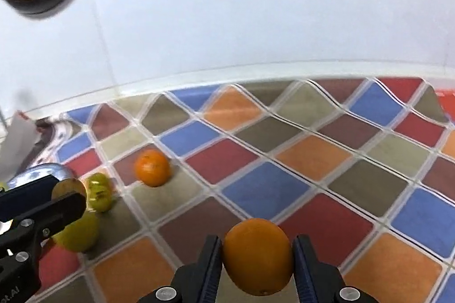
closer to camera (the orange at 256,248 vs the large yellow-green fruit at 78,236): orange
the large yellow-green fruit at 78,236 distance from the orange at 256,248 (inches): 7.8
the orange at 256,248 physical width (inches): 1.1
